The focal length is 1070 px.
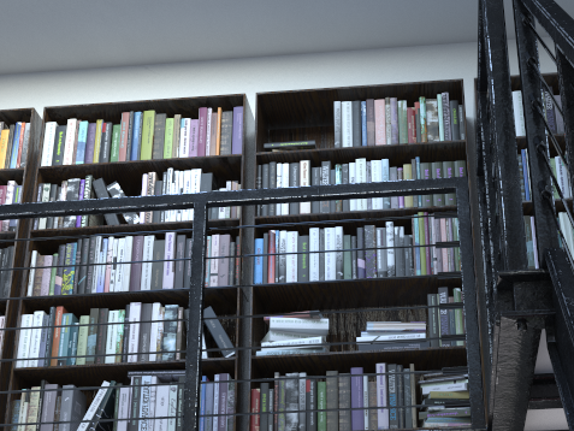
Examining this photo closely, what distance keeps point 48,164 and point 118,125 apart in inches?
12.7

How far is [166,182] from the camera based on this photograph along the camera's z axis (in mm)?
4338

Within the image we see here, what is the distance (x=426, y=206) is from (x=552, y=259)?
2207mm

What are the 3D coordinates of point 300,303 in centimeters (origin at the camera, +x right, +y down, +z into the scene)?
(5, 35, 421)

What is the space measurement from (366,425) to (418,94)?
4.69ft

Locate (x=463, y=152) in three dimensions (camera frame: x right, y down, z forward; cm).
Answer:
(71, -25, 427)

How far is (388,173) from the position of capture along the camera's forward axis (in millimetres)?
4201

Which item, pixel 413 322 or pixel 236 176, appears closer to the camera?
pixel 413 322

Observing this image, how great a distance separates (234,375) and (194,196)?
90cm

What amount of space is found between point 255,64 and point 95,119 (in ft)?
2.49

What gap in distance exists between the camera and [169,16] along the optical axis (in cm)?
462

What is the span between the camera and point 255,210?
4.22m

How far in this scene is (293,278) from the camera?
4063mm

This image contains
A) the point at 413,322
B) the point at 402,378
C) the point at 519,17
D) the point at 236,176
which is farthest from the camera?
the point at 236,176

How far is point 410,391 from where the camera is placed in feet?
12.5

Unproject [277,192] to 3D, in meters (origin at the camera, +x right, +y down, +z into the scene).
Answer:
(-0.03, -0.08, 3.48)

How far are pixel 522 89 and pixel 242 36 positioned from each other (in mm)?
2672

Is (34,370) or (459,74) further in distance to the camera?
(459,74)

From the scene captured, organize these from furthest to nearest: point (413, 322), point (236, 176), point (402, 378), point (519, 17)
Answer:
1. point (236, 176)
2. point (413, 322)
3. point (402, 378)
4. point (519, 17)

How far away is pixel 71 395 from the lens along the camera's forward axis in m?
4.00

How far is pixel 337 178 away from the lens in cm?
423

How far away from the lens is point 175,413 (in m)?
3.91
